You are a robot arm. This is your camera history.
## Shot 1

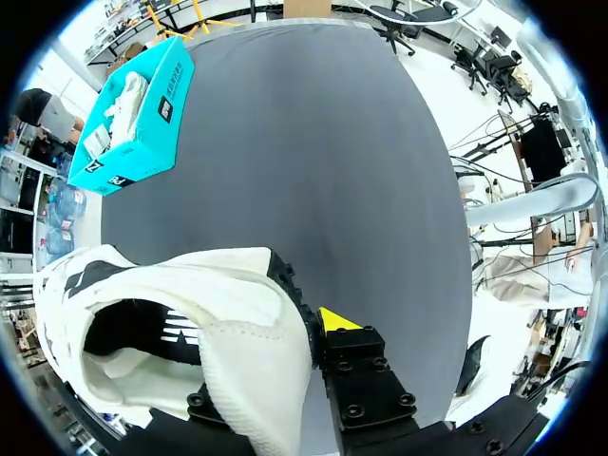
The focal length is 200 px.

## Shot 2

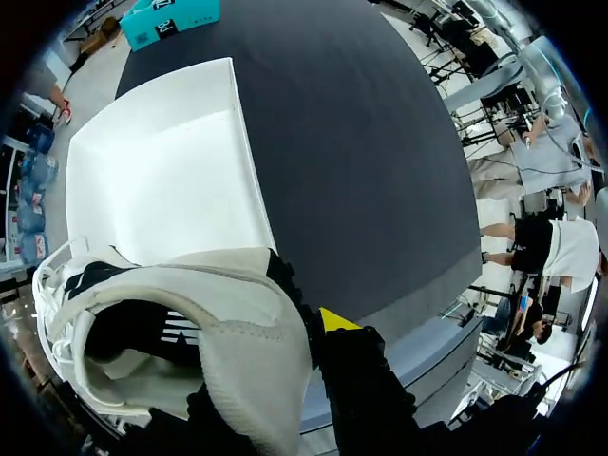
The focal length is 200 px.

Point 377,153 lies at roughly 39.1 centimetres from the camera.
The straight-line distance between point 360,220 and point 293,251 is 14.3 centimetres.
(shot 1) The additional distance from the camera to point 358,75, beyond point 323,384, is 7.4 centimetres.
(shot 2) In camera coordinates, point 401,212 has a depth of 40.5 centimetres.
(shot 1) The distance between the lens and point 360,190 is 38.2 centimetres.
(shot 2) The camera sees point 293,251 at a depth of 35.4 centimetres.
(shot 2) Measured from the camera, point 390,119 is 40.1 centimetres away.
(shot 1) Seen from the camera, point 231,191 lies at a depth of 37.3 centimetres.
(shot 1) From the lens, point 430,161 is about 39.7 centimetres away.
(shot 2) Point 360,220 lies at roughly 38.2 centimetres from the camera.
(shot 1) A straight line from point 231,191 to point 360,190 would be 25.4 centimetres long.
